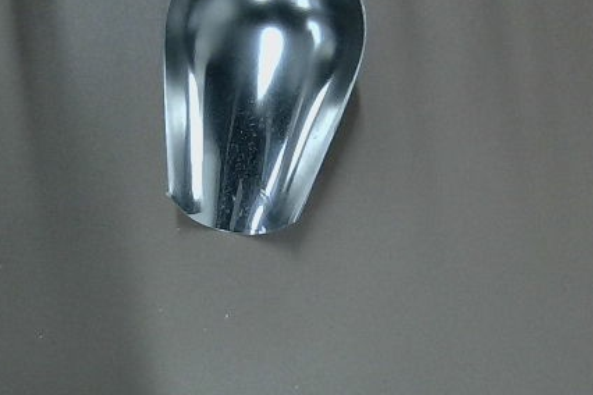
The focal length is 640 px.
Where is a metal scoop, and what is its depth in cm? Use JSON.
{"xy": [265, 42], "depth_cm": 32.5}
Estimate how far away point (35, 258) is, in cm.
35.1
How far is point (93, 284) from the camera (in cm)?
35.2
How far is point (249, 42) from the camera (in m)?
0.325
